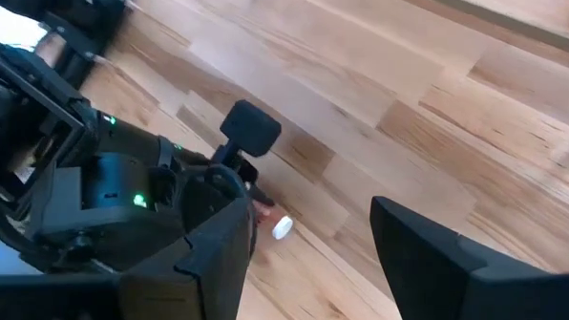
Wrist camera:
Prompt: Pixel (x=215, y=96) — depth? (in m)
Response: 0.422 meters

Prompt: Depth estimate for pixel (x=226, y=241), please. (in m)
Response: 0.073 meters

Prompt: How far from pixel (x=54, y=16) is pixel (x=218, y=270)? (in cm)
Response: 59.2 centimeters

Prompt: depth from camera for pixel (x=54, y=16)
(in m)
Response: 0.479 meters

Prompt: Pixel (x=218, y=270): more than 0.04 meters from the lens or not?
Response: yes

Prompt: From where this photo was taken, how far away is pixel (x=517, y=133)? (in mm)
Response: 279 millimeters

